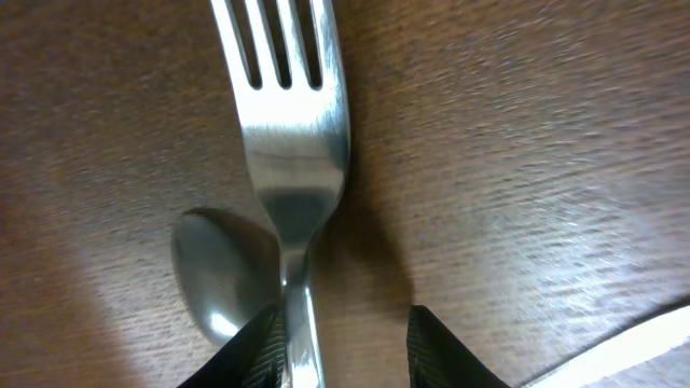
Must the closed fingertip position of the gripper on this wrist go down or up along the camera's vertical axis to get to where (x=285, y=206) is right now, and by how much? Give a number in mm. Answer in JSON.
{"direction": "up", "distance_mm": 31}

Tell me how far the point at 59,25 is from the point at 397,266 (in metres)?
0.101

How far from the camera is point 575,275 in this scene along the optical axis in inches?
3.49

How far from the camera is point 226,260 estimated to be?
10.0 centimetres

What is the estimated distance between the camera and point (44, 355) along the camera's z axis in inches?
5.09

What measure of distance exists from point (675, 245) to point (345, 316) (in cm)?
8.4

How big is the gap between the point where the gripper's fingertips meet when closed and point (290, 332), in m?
0.019

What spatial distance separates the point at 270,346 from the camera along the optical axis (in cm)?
7.9

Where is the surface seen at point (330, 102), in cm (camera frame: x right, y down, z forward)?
(-0.3, -2.0, 7.8)

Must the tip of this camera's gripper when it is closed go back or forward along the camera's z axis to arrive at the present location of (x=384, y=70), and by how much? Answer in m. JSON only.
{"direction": "back", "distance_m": 0.019}

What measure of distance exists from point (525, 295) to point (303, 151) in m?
0.070

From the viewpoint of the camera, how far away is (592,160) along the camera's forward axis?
0.254 feet

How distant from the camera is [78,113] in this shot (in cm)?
9.0

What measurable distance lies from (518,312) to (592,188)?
38mm

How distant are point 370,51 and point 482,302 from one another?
71mm

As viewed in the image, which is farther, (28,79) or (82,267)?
(82,267)

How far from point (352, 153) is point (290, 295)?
45 mm

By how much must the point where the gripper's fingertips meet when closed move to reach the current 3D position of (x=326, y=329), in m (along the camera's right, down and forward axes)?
(-0.005, 0.007, 0.011)

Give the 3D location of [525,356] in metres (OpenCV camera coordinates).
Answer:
(0.053, 0.047, 0.100)

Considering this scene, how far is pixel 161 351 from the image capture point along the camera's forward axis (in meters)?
0.120

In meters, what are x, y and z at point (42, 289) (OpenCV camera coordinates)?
(-0.100, 0.032, 0.116)

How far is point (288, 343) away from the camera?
106mm

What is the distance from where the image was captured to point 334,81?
0.076 m

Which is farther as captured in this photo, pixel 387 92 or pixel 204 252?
pixel 204 252
